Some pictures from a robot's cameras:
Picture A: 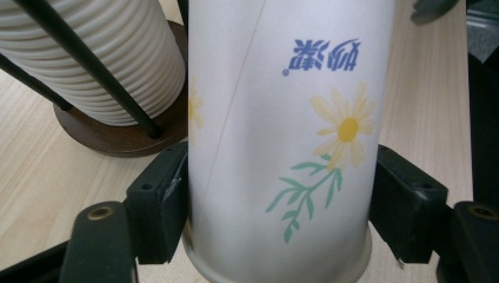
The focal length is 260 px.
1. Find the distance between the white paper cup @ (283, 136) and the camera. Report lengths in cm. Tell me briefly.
5.2 cm or so.
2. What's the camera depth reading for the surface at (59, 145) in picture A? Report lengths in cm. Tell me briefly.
Maybe 16.5 cm.
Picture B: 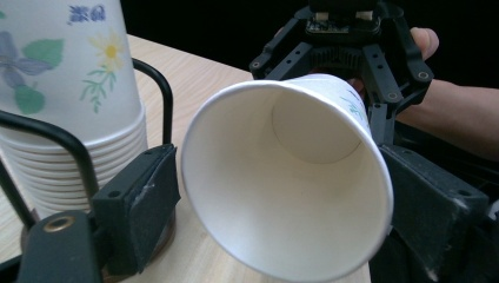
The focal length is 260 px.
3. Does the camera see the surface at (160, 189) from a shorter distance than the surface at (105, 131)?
Yes.
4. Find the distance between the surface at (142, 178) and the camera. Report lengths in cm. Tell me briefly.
Maybe 7.3 cm.
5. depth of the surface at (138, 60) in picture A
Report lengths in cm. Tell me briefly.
Somewhere near 12.2 cm.
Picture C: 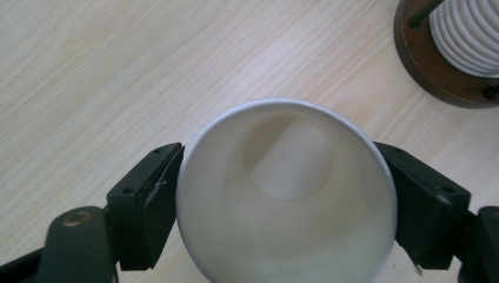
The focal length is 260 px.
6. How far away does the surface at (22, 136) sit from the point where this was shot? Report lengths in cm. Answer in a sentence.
I'd say 17.1 cm.
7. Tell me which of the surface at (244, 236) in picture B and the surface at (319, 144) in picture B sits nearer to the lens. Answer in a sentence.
The surface at (244, 236) in picture B is in front.
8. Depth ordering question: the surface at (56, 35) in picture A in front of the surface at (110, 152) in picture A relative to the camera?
Yes.
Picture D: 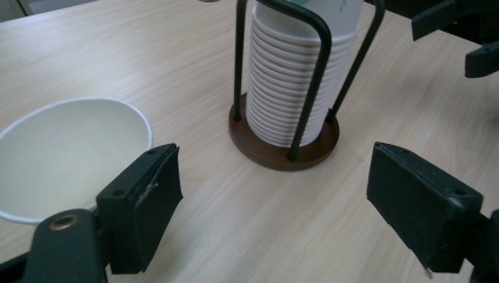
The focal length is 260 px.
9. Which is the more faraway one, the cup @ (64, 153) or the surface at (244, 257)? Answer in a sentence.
The surface at (244, 257) is further away.
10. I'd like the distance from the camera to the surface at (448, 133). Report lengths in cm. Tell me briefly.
27.6 cm from the camera.
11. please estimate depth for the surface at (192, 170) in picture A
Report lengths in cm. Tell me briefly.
6.8 cm from the camera.
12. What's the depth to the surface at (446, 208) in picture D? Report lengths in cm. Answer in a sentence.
Its depth is about 6.2 cm.
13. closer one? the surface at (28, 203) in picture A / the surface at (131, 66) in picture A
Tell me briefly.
the surface at (131, 66) in picture A
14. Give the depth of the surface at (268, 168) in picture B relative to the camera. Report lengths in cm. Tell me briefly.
About 12.9 cm from the camera.
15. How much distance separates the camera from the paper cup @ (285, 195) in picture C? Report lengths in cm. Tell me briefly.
About 13.4 cm from the camera.
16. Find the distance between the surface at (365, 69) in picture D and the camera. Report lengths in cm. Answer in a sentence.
I'd say 34.4 cm.
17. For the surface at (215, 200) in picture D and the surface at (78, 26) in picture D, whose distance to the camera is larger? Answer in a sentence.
The surface at (78, 26) in picture D sits farther back.
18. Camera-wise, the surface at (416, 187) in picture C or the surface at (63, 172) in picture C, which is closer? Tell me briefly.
The surface at (416, 187) in picture C, it seems.
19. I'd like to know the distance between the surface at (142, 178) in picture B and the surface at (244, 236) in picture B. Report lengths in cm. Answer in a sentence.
It's about 4.8 cm.
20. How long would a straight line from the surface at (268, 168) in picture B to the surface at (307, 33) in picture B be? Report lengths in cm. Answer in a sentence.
It comes to 11.0 cm.
